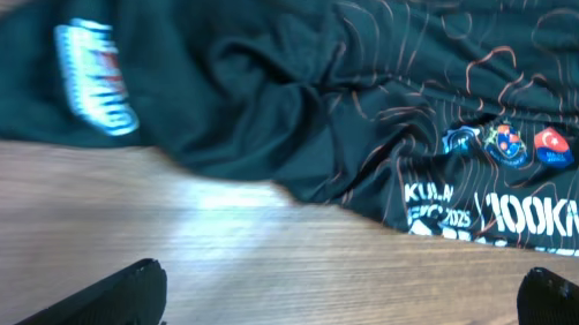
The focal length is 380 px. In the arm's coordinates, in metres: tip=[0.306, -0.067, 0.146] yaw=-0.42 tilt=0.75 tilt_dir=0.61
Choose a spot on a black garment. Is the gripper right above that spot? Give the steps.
Black garment: pixel (314, 89)
Spot straight below the gripper: (236, 240)
Gap right in the image ≈ 0.046 m
Gap up in the image ≈ 0.101 m
Image right, in the arm's axes = (cos(yaw), sin(yaw)) = (cos(-0.42), sin(-0.42)) = (0.913, -0.408)
Image up, in the arm's axes = (-sin(yaw), cos(yaw)) = (0.408, 0.913)
Move = gap right × image right + gap up × image up = 0.046 × (0.913, -0.408) + 0.101 × (0.408, 0.913) = (0.083, 0.073) m
Goal = tip + move = (0.306, -0.067) + (0.083, 0.073) = (0.389, 0.006) m
Length of the move = √(0.083² + 0.073²) = 0.111 m
Lined up (within 0.02 m)? 0.111 ≥ 0.02, so no
